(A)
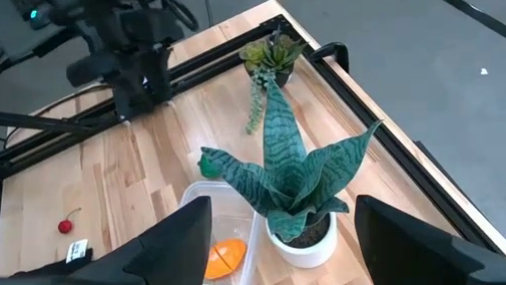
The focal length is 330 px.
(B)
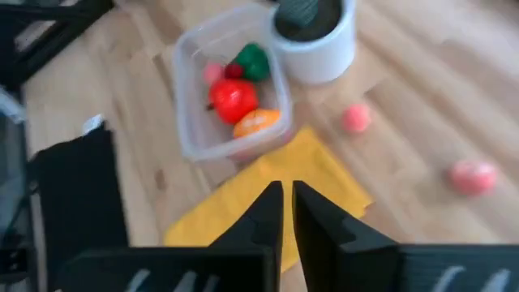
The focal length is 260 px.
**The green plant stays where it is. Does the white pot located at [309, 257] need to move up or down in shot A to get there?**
Up.

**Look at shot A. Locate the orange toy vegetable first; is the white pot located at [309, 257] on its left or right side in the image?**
Right.

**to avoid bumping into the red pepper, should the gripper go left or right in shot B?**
Right.

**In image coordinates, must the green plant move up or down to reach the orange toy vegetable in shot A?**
Down.

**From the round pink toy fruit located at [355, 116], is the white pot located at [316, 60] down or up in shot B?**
Up.

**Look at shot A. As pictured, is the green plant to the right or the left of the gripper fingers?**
Right.

